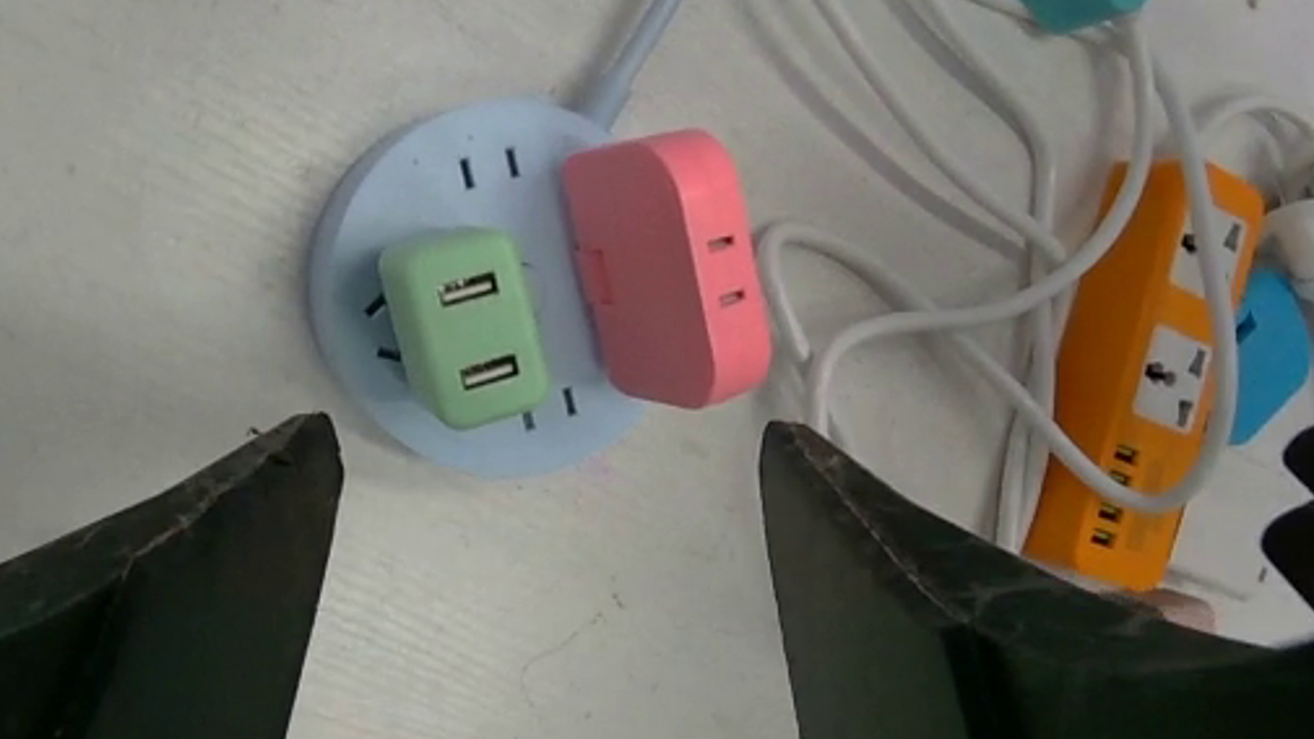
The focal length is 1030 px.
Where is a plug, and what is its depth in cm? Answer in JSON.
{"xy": [662, 230], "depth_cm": 23.2}
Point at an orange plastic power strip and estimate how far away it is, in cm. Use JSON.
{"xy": [1135, 360], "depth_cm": 36.5}
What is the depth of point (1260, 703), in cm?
4.2
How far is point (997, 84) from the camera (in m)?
0.357
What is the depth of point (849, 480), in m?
0.116
